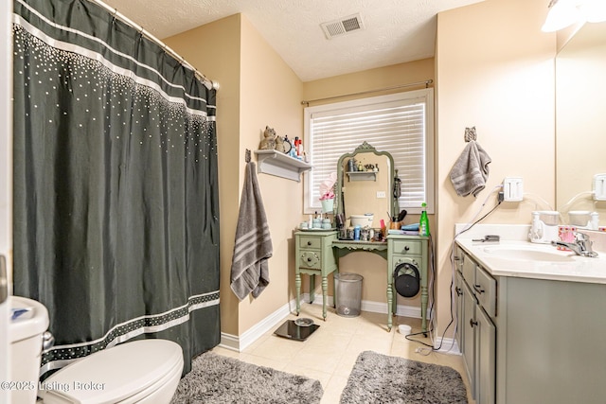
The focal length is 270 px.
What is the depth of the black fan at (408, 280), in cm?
236.3
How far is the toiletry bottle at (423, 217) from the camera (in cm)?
241.4
